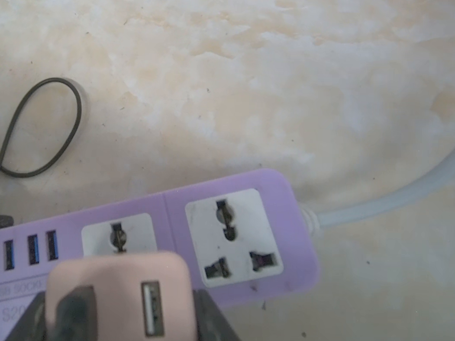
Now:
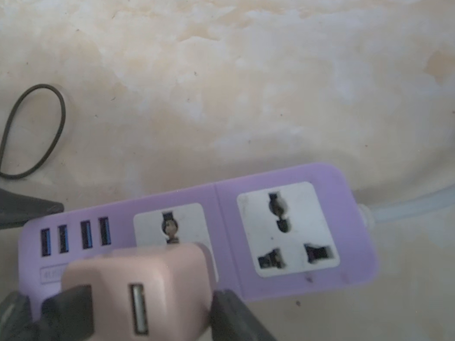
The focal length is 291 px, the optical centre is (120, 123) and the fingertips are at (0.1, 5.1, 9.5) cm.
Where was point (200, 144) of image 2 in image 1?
[210, 163]
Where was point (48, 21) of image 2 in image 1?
[56, 20]
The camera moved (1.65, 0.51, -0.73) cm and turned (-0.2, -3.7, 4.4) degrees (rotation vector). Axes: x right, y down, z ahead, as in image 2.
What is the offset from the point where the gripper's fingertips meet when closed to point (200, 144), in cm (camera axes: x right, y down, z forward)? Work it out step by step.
Same point in image 1: (210, 163)
Lens distortion: small
Corrected for the turn = (210, 163) rotated by (0.2, 3.7, -4.4) degrees = (234, 155)
Shift in x = 234 - 200 = 34 px
Pixels from centre = 234 - 120 = 114 px
Depth = (focal length * move right - pixels from centre * move ahead) / shift = (291 * 1.65 - 114 * (-0.73)) / 34 = (480.15 - (-83.22)) / 34 = 563.37 / 34 = 16.6 cm
Right of the camera = (x - centre x) * depth / focal length = (200 - 120) * 16.6 / 291 = 4.6 cm
Down from the camera = (y - centre y) * depth / focal length = (144 - 123) * 16.6 / 291 = 1.2 cm
From the fingertips = (right, down, depth) - fingertips = (4.6, 1.2, 16.6) - (0.1, 5.1, 9.5) = (4.5, -3.9, 7.1) cm
Would the fingertips close on that exact spot? no
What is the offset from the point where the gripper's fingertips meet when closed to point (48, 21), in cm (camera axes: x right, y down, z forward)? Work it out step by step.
Same point in image 1: (56, 20)
Lens distortion: small
Corrected for the turn = (56, 20) rotated by (0.2, 3.7, -4.4) degrees = (68, 25)
Shift in x = 68 - 48 = 20 px
Pixels from centre = 68 - 120 = -52 px
Depth = (focal length * move right - pixels from centre * move ahead) / shift = (291 * 1.65 - (-52) * (-0.73)) / 20 = (480.15 - 37.96) / 20 = 442.19 / 20 = 22.1 cm
Right of the camera ≈ -5.5 cm
Down from the camera ≈ -7.2 cm
From the fingertips = (right, down, depth) - fingertips = (-5.5, -7.2, 22.1) - (0.1, 5.1, 9.5) = (-5.6, -12.3, 12.6) cm
Would the fingertips close on that exact spot? no
